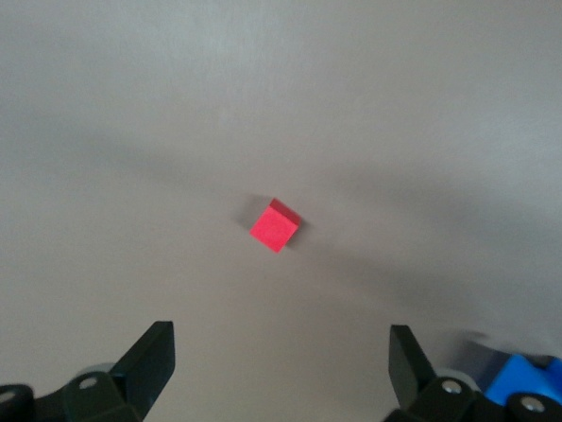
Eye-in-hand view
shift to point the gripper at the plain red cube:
Left: 1.6 cm and up: 3.0 cm
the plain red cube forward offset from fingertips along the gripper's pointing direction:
19.5 cm
